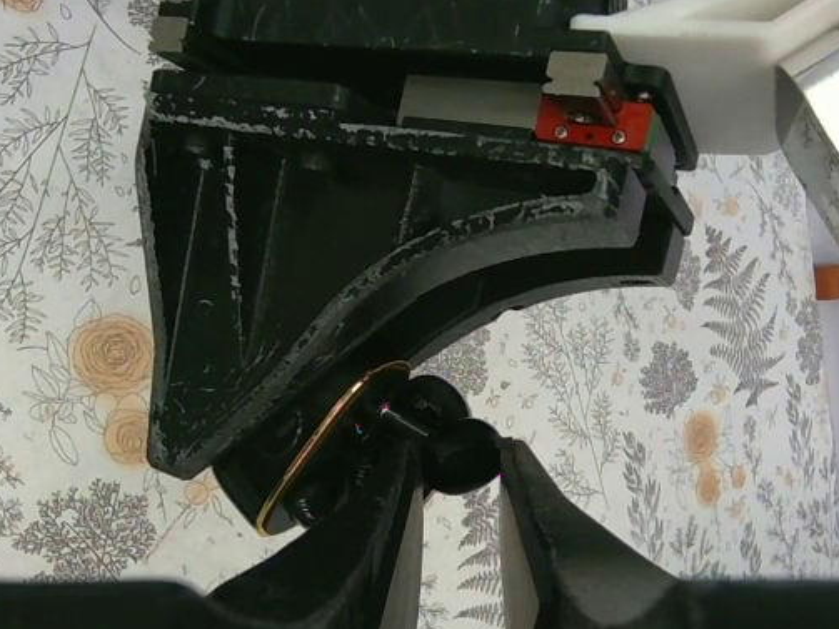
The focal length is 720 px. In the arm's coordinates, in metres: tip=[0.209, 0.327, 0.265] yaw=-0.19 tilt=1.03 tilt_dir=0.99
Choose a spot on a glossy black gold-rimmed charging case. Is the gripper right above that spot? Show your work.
Glossy black gold-rimmed charging case: pixel (317, 474)
Spot straight below the gripper: (459, 453)
Error right in the picture ≈ -0.020 m
Error up in the picture ≈ -0.005 m
Picture right, in the arm's axes = (cos(yaw), sin(yaw)) = (cos(-0.19), sin(-0.19)) = (0.982, -0.189)
Picture up, in the arm's axes = (-sin(yaw), cos(yaw)) = (0.189, 0.982)
Move = error right * picture right + error up * picture up = -0.020 * (0.982, -0.189) + (-0.005) * (0.189, 0.982) = (-0.021, -0.001) m
Goal = tip + move = (0.209, 0.327) + (-0.021, -0.001) = (0.188, 0.326) m
Distance to move = sqrt((-0.021)^2 + (-0.001)^2) = 0.021 m
Lined up (within 0.02 m)? 0.021 >= 0.02, so no
